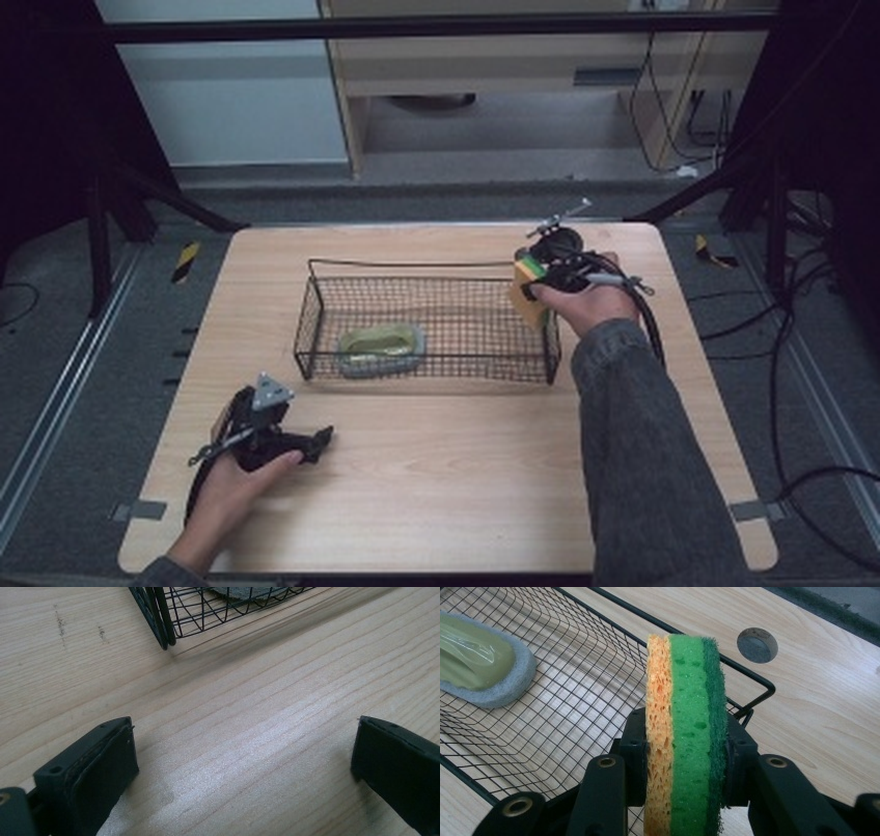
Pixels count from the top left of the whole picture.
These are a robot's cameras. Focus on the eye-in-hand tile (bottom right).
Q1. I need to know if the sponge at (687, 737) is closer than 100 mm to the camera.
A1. yes

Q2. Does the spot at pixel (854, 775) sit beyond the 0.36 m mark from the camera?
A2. no

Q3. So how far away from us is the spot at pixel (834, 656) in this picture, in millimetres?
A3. Approximately 268 mm.

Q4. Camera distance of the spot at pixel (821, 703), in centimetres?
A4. 25 cm or so.

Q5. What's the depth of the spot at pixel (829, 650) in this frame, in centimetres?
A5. Depth: 27 cm.

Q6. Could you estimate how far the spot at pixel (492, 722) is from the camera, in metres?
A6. Its depth is about 0.23 m.

